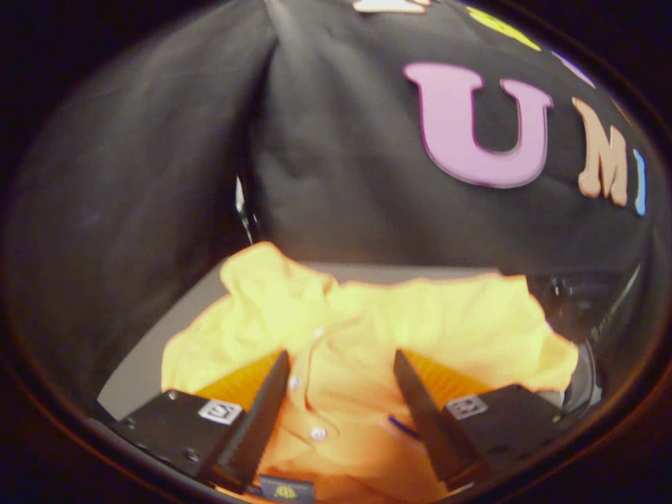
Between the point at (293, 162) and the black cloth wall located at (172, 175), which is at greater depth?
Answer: The point at (293, 162).
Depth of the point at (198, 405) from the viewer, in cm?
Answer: ~5.4 cm.
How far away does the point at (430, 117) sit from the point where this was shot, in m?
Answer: ~0.333 m.
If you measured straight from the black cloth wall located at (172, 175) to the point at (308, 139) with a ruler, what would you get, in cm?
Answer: ~28.3 cm.
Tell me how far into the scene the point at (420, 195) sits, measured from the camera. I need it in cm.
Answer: ~43.6 cm.
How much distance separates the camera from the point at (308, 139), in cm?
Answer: ~42.8 cm.
